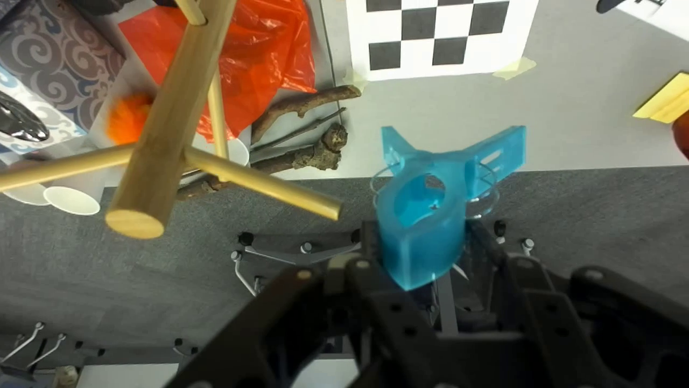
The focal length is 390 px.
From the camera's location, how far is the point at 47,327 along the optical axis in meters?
3.894

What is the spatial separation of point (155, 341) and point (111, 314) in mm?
780

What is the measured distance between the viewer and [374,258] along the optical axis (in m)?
0.131

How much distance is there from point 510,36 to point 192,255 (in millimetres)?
2593

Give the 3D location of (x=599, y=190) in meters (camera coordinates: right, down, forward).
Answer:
(1.177, -0.020, 1.832)

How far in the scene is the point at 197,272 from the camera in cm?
287.9

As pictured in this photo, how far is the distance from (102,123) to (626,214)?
7.473 ft

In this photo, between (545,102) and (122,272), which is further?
(122,272)

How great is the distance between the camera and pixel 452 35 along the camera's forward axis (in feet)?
1.560

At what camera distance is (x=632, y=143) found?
0.625 m

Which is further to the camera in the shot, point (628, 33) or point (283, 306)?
point (628, 33)

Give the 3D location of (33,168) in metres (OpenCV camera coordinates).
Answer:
(-0.140, -0.012, 0.177)

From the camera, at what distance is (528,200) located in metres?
1.908

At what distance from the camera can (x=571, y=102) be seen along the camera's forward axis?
0.559 metres

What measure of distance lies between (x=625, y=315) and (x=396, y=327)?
0.213ft

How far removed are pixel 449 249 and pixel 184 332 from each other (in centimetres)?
437.9

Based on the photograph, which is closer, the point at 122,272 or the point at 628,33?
the point at 628,33

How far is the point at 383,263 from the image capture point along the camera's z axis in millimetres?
150

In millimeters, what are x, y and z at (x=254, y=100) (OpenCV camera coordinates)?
(-111, -115, 482)

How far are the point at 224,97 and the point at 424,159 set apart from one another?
0.365 metres

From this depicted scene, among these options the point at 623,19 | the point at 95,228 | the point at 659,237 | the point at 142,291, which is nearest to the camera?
the point at 623,19

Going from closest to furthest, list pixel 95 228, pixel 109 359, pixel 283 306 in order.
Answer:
1. pixel 283 306
2. pixel 95 228
3. pixel 109 359

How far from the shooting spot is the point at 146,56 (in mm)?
408
